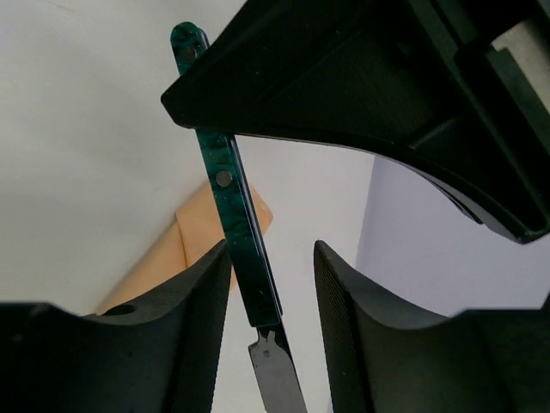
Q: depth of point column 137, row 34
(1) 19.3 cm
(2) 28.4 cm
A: (2)
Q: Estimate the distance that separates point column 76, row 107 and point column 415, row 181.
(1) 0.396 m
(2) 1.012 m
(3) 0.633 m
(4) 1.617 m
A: (3)
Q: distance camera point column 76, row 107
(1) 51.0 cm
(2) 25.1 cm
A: (2)
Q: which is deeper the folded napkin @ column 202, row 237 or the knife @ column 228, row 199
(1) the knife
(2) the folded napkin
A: (2)
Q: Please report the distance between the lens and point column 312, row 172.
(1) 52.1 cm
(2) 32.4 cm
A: (1)
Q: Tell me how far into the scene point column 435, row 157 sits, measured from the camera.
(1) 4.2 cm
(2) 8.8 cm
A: (2)
